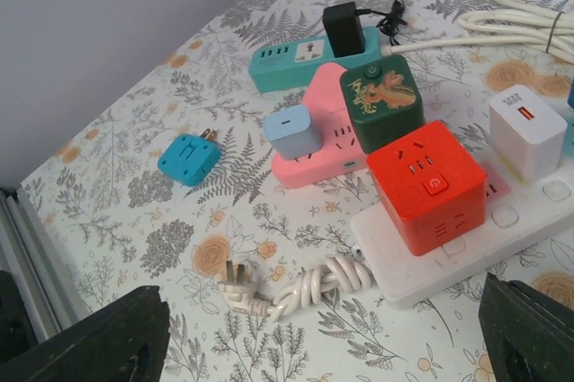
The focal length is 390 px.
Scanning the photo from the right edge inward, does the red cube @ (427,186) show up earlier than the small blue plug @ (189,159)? Yes
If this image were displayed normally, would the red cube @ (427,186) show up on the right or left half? Right
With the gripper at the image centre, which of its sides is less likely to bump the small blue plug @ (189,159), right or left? Right
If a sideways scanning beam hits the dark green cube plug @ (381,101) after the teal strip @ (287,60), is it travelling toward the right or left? Right
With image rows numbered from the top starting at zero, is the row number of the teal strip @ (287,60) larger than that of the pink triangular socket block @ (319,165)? No
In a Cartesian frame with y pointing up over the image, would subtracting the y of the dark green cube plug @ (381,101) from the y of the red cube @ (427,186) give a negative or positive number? Negative
